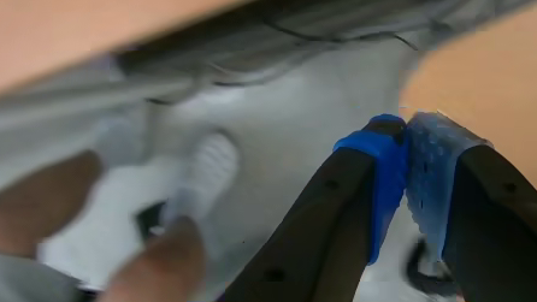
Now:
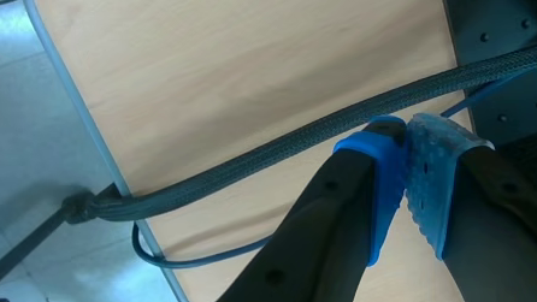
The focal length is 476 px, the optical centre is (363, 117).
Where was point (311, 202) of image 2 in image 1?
on the gripper
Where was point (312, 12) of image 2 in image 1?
out of view
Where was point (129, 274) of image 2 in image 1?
out of view
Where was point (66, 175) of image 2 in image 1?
hidden
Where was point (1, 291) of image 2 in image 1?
out of view
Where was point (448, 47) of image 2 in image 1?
out of view
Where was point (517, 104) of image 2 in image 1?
out of view
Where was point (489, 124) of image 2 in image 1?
out of view
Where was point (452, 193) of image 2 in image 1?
on the gripper
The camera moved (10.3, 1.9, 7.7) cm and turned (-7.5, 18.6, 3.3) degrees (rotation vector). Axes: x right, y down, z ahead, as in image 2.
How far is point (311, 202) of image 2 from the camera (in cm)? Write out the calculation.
In image 1: it moves with the camera, so can't triangulate
Depth: about 8.7 cm
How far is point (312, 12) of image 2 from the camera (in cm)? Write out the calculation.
In image 1: out of view, so can't triangulate
Depth: about 30.2 cm
